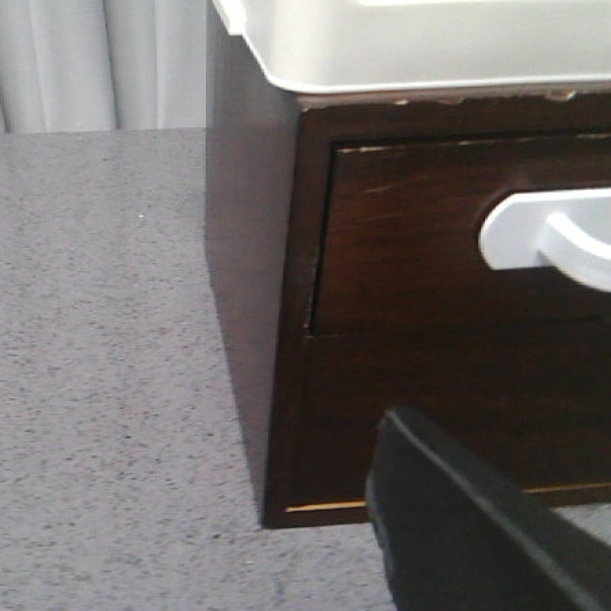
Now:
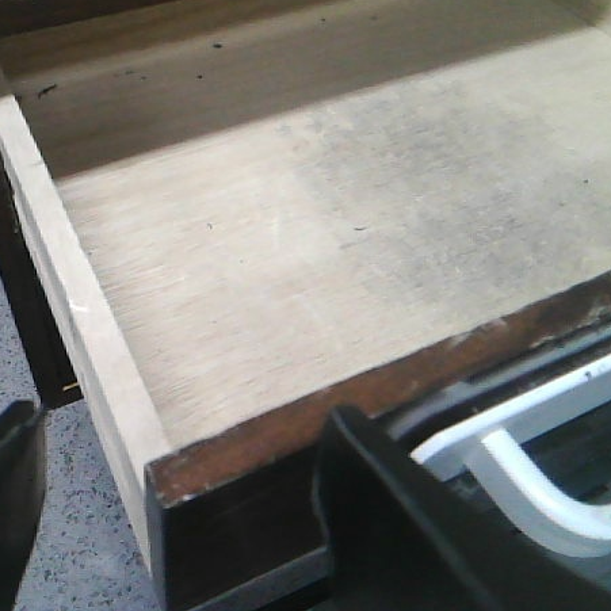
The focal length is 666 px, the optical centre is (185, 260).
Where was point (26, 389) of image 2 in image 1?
[244, 500]
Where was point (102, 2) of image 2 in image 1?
[464, 120]
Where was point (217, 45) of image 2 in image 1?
hidden
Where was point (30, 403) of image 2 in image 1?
on the gripper
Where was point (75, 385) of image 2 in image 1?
[302, 509]
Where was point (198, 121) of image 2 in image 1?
hidden
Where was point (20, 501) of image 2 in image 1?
on the gripper
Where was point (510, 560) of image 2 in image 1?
on the gripper
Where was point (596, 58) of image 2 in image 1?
out of view
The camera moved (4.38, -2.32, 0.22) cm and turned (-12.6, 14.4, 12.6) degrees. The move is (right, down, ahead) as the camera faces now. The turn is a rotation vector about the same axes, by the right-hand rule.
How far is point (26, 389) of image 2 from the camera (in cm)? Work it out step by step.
Same point in image 1: (244, 500)
Lens distortion: small
Corrected for the turn = (244, 500) rotated by (12.6, -14.4, -12.6) degrees = (111, 345)
Parallax in x = 111 - 26 = 85 px
Pixels from centre = 111 - 185 = -74 px
Depth = (focal length * move right - pixels from centre * move ahead) / parallax = (666 * 4.38 - (-74) * 0.22) / 85 = (2917.08 - (-16.28)) / 85 = 2933.36 / 85 = 34.5 cm
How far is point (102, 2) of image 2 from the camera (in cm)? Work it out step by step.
Same point in image 1: (464, 120)
Lens distortion: small
Corrected for the turn = (464, 120) rotated by (12.6, -14.4, -12.6) degrees = (244, -69)
Parallax in x = 244 - 102 = 142 px
Pixels from centre = 244 - 185 = 59 px
Depth = (focal length * move right - pixels from centre * move ahead) / parallax = (666 * 4.38 - 59 * 0.22) / 142 = (2917.08 - 12.98) / 142 = 2904.1 / 142 = 20.5 cm
